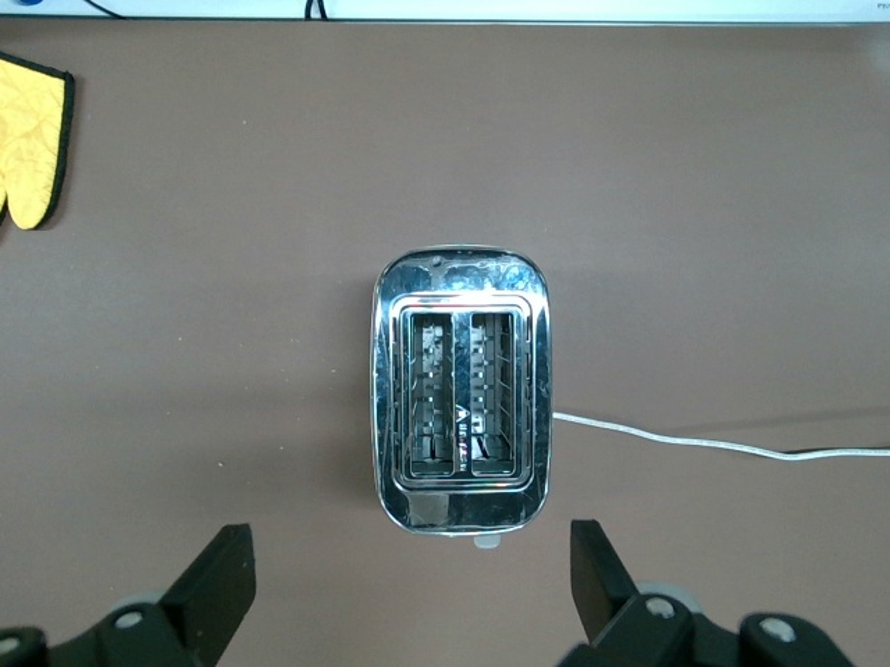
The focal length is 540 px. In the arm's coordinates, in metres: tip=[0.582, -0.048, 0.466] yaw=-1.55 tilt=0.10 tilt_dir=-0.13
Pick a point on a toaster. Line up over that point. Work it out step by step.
Toaster: pixel (462, 409)
Going straight down, the gripper lands at: (428, 393)
Offset right in the image: about 0.030 m
Offset up in the image: about -0.007 m
Image right, in the arm's axes = (cos(yaw), sin(yaw)) = (cos(-1.55), sin(-1.55)) = (0.021, -1.000)
Image up, in the arm's axes = (-sin(yaw), cos(yaw)) = (1.000, 0.021)
Move = offset right * image right + offset up * image up = 0.030 * (0.021, -1.000) + (-0.007) * (1.000, 0.021) = (-0.006, -0.030) m
Goal = tip + move = (0.582, -0.048) + (-0.006, -0.030) = (0.576, -0.078) m
Distance to move = sqrt((-0.006)^2 + (-0.030)^2) = 0.031 m
Lined up before moving (within 0.02 m)? 0.031 >= 0.02, so no
